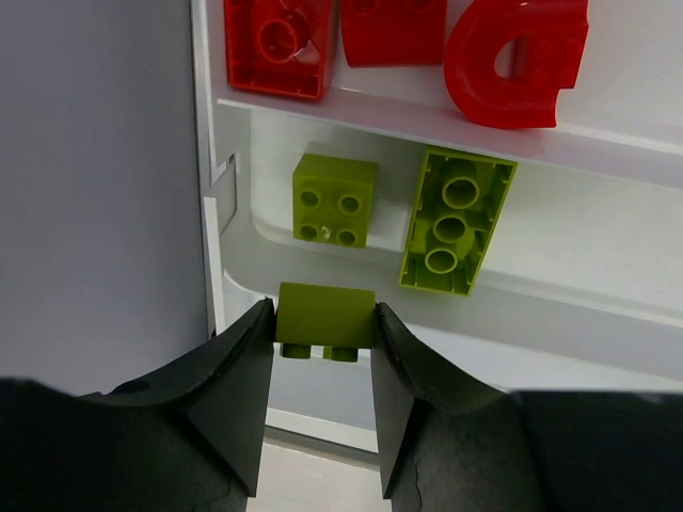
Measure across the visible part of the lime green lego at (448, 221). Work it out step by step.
Actual size ≈ 3.1 cm
Edge pixels: (412, 214), (493, 231)
Apparent size = sqrt((493 - 412)^2 + (231 - 214)^2) = 83 px
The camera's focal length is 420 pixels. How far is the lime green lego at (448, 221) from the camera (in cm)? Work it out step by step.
Distance from the camera = focal length * actual size / apparent size = 420 * 3.1 / 83 = 15.7 cm
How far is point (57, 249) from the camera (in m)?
0.147
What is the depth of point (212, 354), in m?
0.094
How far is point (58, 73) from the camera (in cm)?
12.8
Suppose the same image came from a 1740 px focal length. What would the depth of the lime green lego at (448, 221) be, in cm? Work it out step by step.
Distance from the camera = focal length * actual size / apparent size = 1740 * 3.1 / 83 = 65.0 cm
